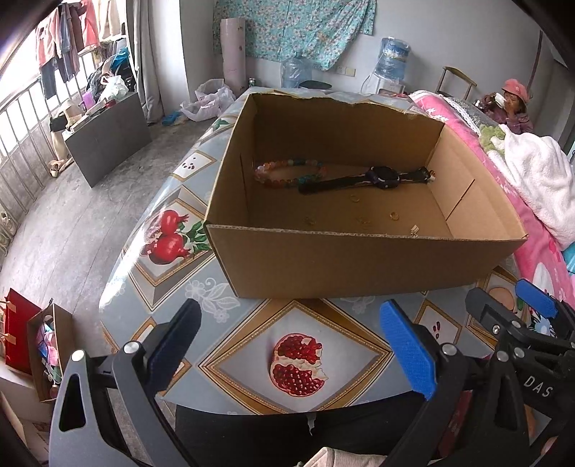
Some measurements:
Please estimate how far the watch @ x=385, y=178 lies from the cardboard box @ x=359, y=266. Tell me briefly.
20.7 centimeters
Give the range difference of the surface at x=280, y=154 relative to the cardboard box @ x=359, y=266. Tell me briefly.
Close to 16.4 centimeters.
Depth reading at the watch @ x=385, y=178? Tell me briefly.
That's 29.7 centimeters.
am i right that the surface at x=335, y=293 is further from camera than the surface at x=235, y=55
Return a boolean.
False
